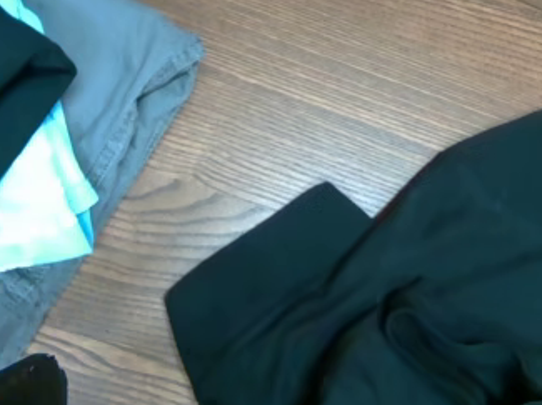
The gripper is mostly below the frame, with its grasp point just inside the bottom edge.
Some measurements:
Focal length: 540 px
Q1. how far to the dark fabric @ (396, 337) from the fingertips
[A] 30.6 centimetres [B] 15.1 centimetres
A1. [A]

